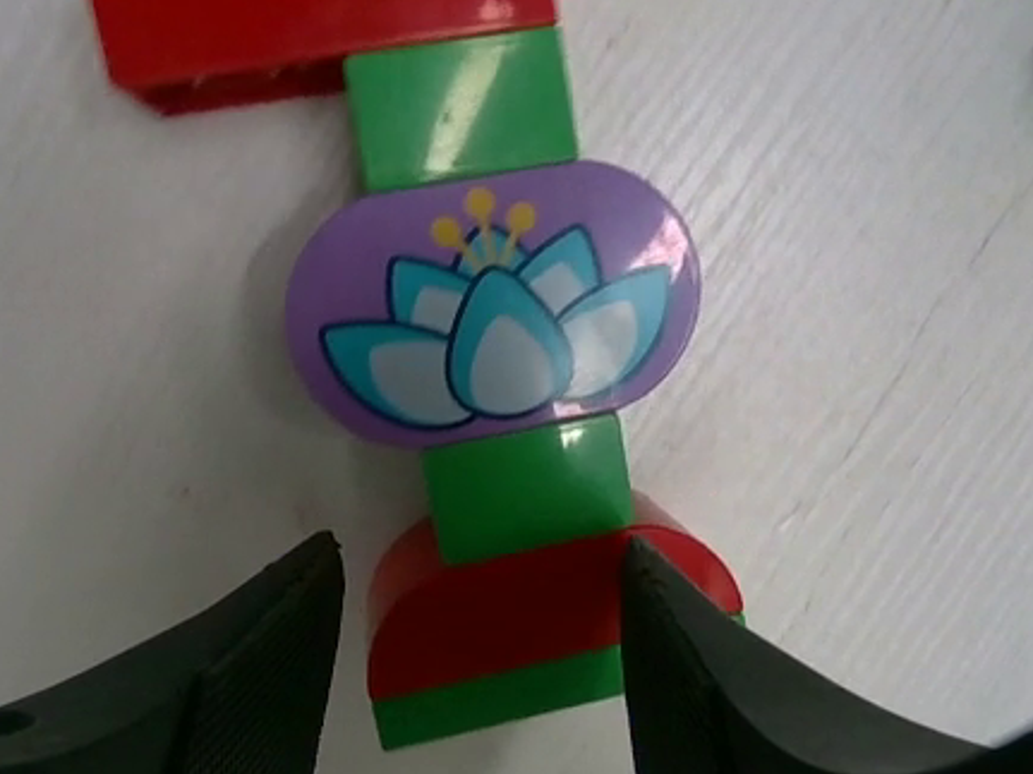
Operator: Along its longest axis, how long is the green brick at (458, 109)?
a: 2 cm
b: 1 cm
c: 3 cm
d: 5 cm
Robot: c
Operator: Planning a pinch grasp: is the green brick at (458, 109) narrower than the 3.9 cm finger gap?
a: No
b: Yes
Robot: b
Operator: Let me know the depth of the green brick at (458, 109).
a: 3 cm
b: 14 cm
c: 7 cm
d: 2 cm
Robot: b
